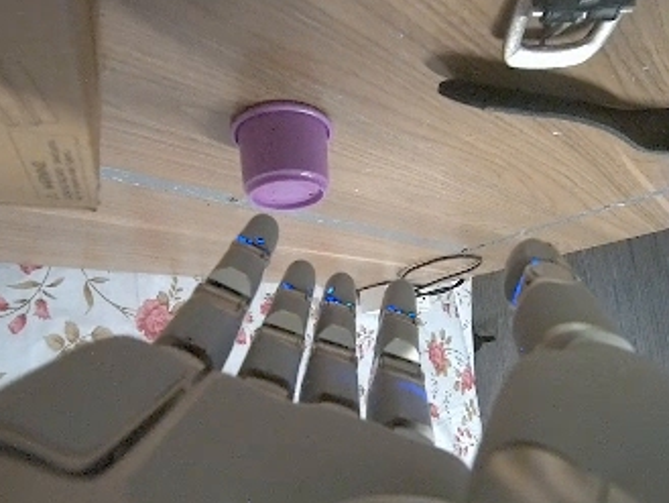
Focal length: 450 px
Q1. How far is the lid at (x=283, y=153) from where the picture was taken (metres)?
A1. 0.270 m

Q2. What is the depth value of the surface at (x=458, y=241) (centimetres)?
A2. 62.5 cm

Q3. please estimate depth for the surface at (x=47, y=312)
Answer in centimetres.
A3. 53.0 cm

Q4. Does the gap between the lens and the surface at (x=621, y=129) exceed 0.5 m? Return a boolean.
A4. false

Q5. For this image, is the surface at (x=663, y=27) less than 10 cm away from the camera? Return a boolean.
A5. false

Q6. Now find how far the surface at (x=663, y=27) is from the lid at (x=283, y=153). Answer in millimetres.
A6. 212 mm

